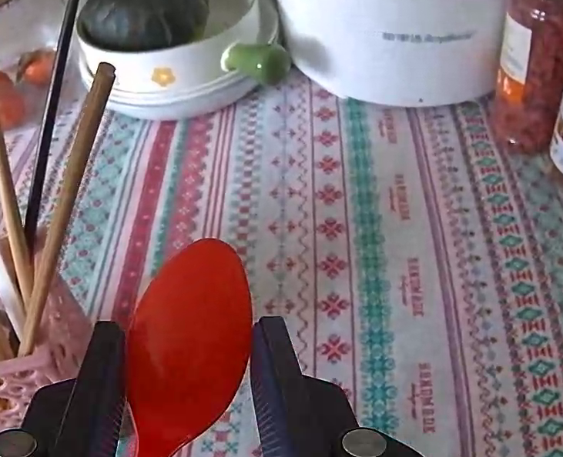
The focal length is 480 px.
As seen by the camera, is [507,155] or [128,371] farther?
[507,155]

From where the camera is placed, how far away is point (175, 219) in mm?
387

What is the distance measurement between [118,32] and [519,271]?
1.094 ft

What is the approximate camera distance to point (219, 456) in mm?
277

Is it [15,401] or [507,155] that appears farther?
[507,155]

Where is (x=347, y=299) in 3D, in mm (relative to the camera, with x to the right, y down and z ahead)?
(40, 42, 336)

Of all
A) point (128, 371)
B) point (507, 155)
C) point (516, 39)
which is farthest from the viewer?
point (507, 155)

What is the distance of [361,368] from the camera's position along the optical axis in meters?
0.31

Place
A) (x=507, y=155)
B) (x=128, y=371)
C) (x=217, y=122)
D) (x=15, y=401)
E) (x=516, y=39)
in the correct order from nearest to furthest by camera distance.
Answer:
(x=128, y=371) → (x=15, y=401) → (x=516, y=39) → (x=507, y=155) → (x=217, y=122)

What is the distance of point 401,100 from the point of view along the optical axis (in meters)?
0.42

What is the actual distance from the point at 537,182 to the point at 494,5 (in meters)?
0.13

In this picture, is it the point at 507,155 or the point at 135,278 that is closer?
the point at 135,278

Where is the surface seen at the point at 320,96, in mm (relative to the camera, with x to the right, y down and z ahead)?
(34, -108, 463)

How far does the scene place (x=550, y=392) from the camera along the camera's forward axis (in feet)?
0.92

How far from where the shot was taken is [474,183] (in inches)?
15.20

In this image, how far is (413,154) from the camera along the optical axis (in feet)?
1.34

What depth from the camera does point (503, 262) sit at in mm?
342

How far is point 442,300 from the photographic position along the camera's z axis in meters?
0.33

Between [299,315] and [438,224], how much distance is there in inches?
4.42

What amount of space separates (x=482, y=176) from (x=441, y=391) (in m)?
0.17

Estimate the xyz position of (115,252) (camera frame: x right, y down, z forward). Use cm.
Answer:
(-11.1, 1.7, 37.0)

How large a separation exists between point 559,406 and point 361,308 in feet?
0.43

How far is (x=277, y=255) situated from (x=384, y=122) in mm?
148
